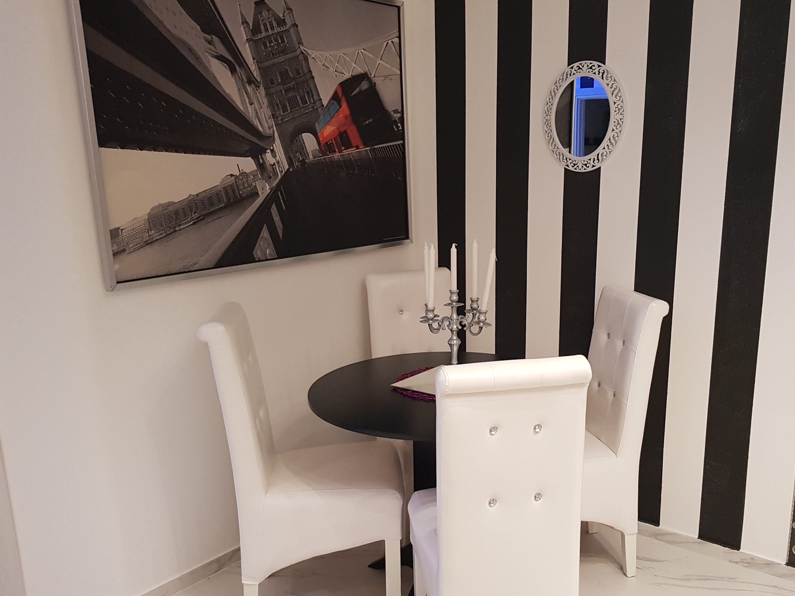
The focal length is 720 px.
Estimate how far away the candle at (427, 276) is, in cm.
249.0
